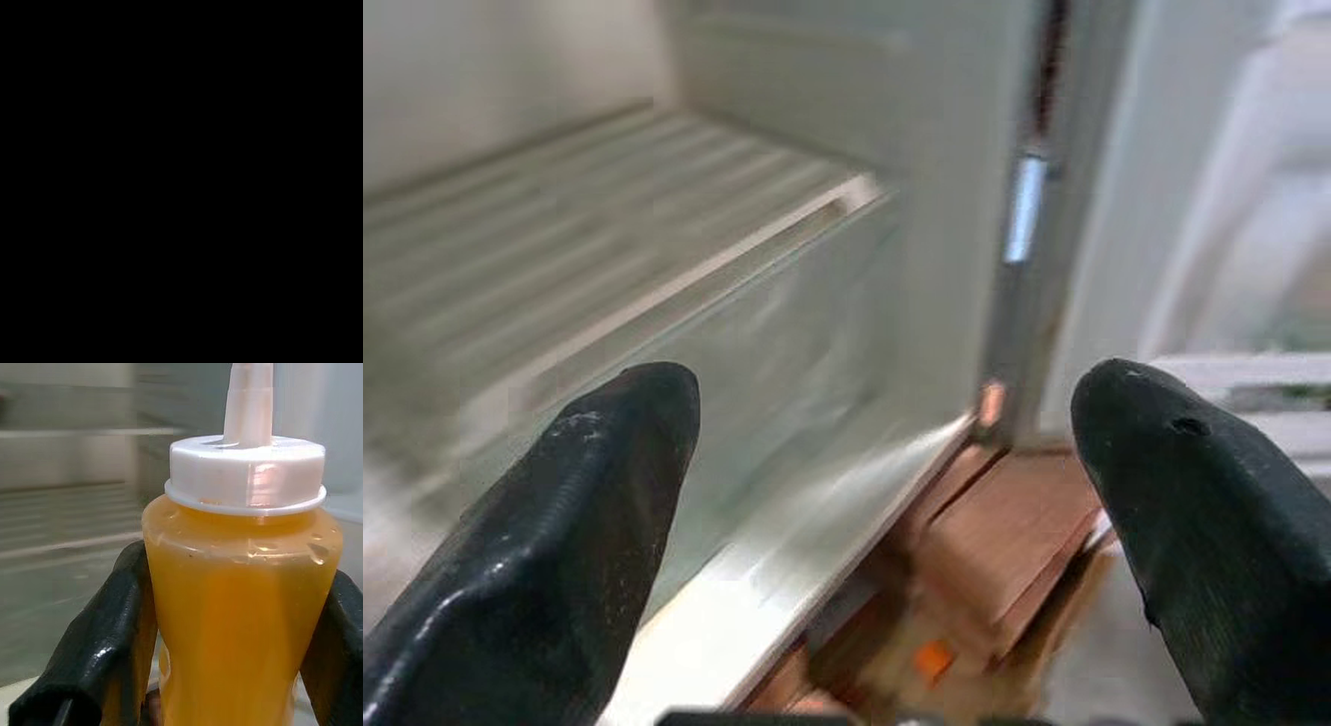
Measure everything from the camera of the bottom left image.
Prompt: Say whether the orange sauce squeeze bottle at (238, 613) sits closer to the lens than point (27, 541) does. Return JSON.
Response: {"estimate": true}

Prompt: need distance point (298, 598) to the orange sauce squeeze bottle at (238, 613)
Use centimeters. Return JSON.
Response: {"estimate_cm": 1.2}

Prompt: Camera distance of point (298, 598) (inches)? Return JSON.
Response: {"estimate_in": 2.4}

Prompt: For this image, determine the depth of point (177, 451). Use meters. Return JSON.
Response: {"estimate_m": 0.064}

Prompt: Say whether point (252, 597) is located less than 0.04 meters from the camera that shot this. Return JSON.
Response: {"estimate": false}

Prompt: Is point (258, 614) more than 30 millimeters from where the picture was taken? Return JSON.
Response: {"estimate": true}

